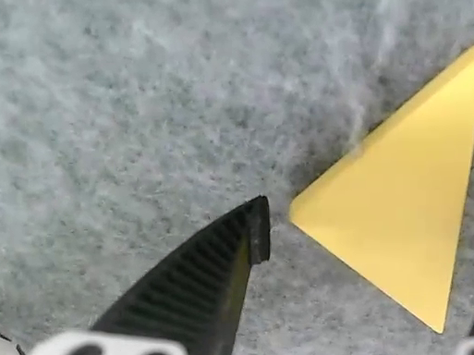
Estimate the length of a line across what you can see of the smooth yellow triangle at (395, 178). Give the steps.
Real span: about 3.7 cm
Edges: (331, 168), (466, 190)
Span in the image = sqrt((466 - 331)^2 + (190 - 168)^2) = 137 px
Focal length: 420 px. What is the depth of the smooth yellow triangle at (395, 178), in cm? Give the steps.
Depth = focal length * real span / span in the image = 420 * 3.7 / 137 = 11.3 cm
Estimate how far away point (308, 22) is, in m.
0.108
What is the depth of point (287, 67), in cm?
11.4
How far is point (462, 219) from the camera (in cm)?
11.9
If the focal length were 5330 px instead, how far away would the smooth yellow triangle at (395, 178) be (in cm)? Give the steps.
Depth = focal length * real span / span in the image = 5330 * 3.7 / 137 = 143.9 cm
